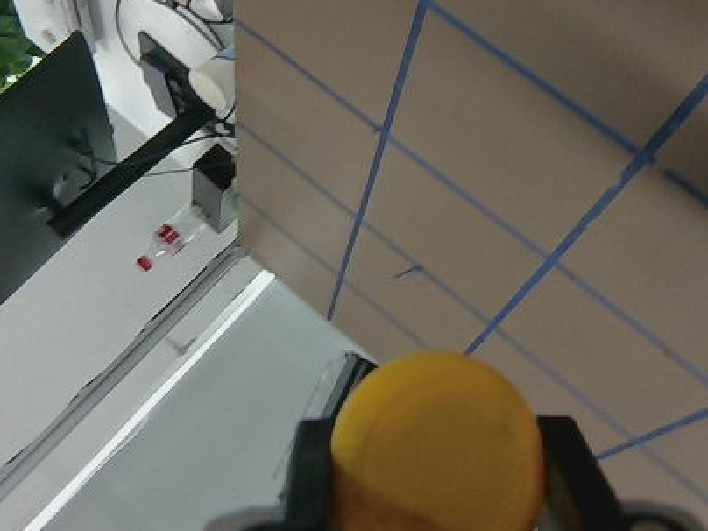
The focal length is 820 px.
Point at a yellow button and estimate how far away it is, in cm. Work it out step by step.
Pixel: (435, 437)
Edges: (333, 472), (542, 472)
Apparent size = 542 - 333 = 209 px
Real size: about 3.6 cm
Depth = focal length * real size / apparent size = 820 * 3.6 / 209 = 14.1 cm
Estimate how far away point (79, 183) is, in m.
1.417
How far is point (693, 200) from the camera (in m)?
0.701
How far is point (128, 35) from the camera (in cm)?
144.0
